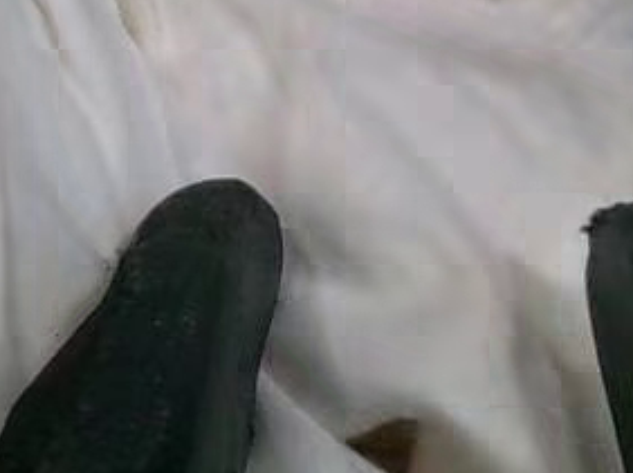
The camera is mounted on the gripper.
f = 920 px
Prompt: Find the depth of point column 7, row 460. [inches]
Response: Depth: 2.6 inches.

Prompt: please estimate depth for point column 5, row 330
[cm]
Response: Around 8.6 centimeters.

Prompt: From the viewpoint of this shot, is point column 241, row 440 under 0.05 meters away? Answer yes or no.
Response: No

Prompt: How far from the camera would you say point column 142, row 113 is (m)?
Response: Approximately 0.117 meters.

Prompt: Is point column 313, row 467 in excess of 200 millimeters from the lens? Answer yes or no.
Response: No

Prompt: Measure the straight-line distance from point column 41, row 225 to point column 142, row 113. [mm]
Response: The distance is about 26 millimeters.

